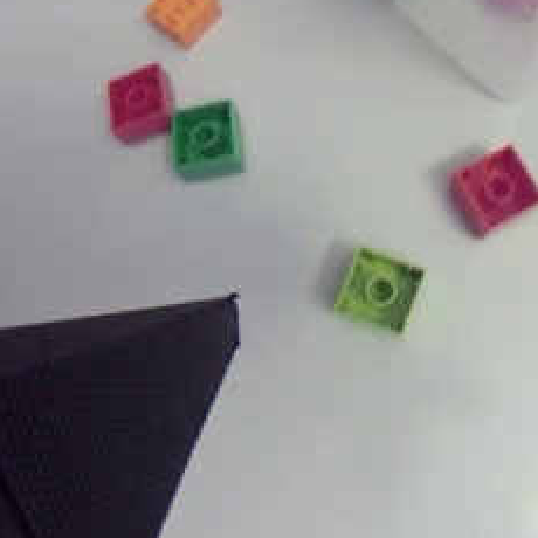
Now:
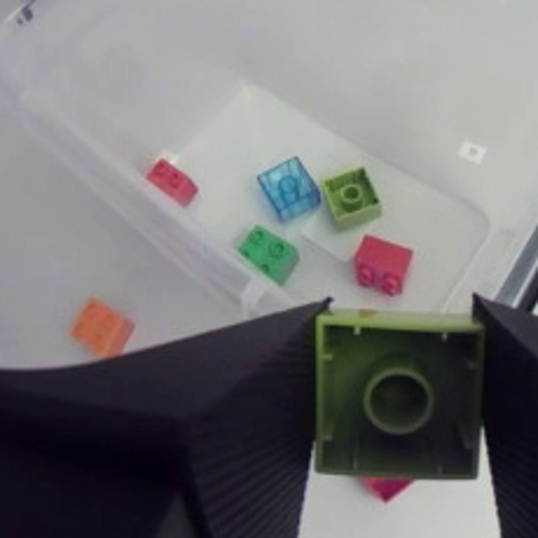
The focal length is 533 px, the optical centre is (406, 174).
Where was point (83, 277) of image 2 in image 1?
out of view
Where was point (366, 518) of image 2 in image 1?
[451, 253]
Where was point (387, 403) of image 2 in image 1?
moved
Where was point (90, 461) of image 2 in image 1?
on the gripper
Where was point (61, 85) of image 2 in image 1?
out of view
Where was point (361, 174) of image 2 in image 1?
out of view
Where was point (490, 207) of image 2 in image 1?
out of view
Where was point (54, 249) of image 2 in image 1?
out of view
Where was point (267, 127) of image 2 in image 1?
out of view
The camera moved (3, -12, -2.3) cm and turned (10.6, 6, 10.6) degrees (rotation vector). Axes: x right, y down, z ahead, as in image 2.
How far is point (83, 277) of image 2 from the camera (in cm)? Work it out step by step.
Match in image 1: out of view, so can't triangulate
Estimated depth ≈ 32.6 cm
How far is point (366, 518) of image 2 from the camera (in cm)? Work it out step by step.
Match in image 1: (451, 253)
Lens distortion: too large to triangulate
Estimated depth ≈ 26.5 cm
